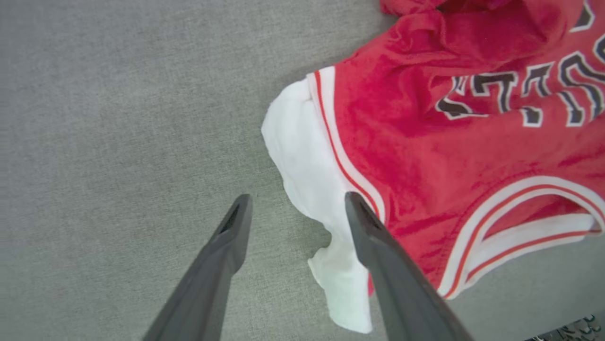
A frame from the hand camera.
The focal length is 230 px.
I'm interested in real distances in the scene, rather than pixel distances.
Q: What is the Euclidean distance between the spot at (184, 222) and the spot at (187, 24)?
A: ~0.144 metres.
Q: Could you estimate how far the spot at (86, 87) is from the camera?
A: ~0.161 metres.
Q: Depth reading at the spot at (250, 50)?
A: ~0.165 metres.
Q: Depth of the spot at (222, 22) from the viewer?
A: ~0.163 metres.
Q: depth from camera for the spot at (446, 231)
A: ~0.173 metres.
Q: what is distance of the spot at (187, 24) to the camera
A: ~0.162 metres.
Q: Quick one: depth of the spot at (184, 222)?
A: ~0.174 metres.
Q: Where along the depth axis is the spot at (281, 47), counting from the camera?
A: ~0.166 metres.
